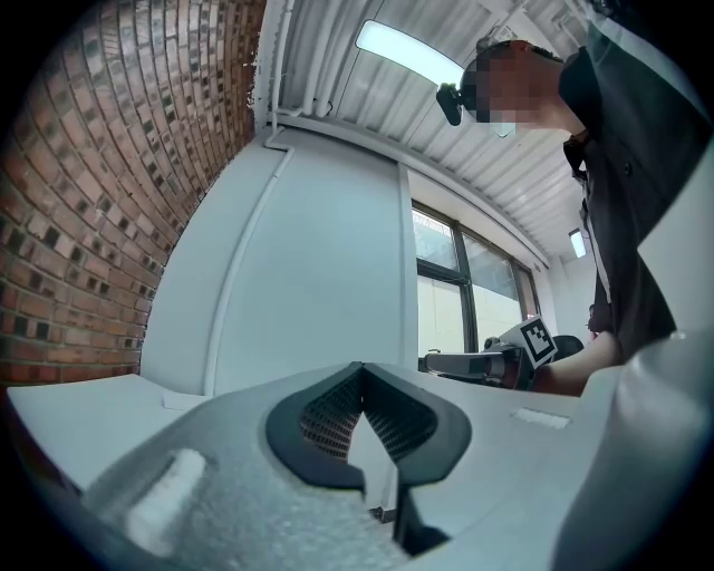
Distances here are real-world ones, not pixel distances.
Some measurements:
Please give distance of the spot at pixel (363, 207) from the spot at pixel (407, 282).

Somewhere around 57cm.

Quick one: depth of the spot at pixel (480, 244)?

Looks like 216cm.

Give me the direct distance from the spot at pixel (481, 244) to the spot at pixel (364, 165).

About 203cm apart.

